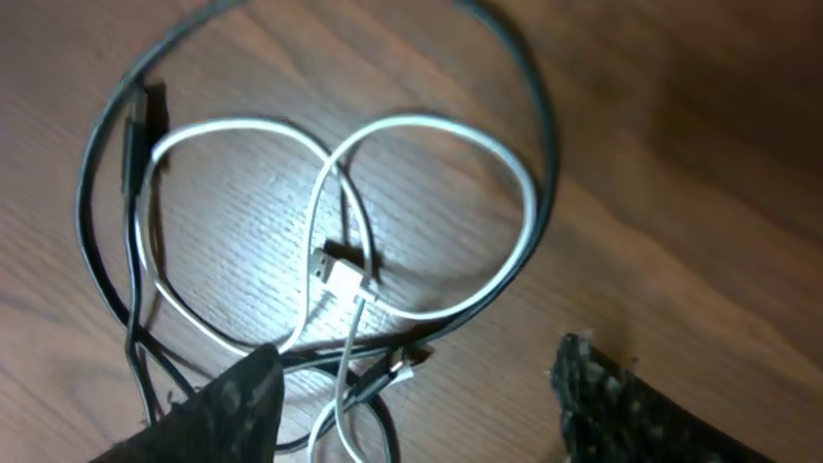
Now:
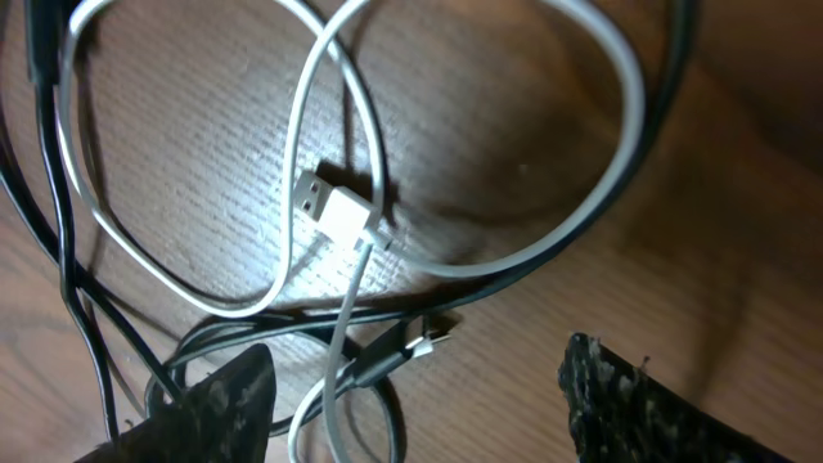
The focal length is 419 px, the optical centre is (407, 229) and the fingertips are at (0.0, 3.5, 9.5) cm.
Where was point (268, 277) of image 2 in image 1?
[288, 326]
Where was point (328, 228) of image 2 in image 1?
[333, 288]
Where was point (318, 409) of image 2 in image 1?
[330, 424]
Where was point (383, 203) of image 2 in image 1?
[372, 269]
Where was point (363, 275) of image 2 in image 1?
[359, 322]
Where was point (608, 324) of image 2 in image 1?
[536, 350]
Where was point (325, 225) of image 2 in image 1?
[331, 286]
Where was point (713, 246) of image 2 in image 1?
[597, 288]
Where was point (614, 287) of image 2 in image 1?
[536, 320]
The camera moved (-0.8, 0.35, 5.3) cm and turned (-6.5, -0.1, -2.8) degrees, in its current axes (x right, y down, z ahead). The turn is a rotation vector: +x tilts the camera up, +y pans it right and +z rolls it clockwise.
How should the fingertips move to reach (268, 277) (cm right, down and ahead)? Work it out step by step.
Match in image 1: (288, 326)
Lens distortion: small
Without the rotation = (288, 326) rotated by (6.5, 0.1, 2.8) degrees = (288, 271)
Parallax in x = 288 − 268 = 20 px
Pixels from centre = 288 − 407 = -119 px
Depth = (focal length × move right − pixels from centre × move ahead) ÷ parallax = (419 × (-0.8) − (-119) × 5.3) ÷ 20 = (-335.2 − (-630.7)) ÷ 20 = 295.5 ÷ 20 = 14.8 cm
Right of the camera = (x − centre x) × depth ÷ focal length = (268 − 407) × 14.8 ÷ 419 = -4.9 cm
Down from the camera = (y − centre y) × depth ÷ focal length = (277 − 229) × 14.8 ÷ 419 = 1.7 cm
Offset = (right, down, depth) − fingertips = (-4.9, 1.7, 14.8) − (0.0, 3.5, 9.5) = (-4.9, -1.8, 5.3) cm
Between the fingers? no
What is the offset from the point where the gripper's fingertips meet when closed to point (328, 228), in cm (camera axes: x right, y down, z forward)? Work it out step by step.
Match in image 1: (333, 288)
Lens distortion: small
Without the rotation = (333, 288) rotated by (6.5, 0.1, 2.8) degrees = (333, 236)
Parallax in y = 236 − 228 = 8 px, too small to triangulate
Estimated depth ≈ 12.8 cm
Right of the camera = (x − centre x) × depth ÷ focal length = (328 − 407) × 12.8 ÷ 419 = -2.4 cm
Down from the camera = (y − centre y) × depth ÷ focal length = (228 − 229) × 12.8 ÷ 419 = 0.0 cm
Offset = (right, down, depth) − fingertips = (-2.4, 0.0, 12.8) − (0.0, 3.5, 9.5) = (-2.4, -3.5, 3.3) cm
Between the fingers? no
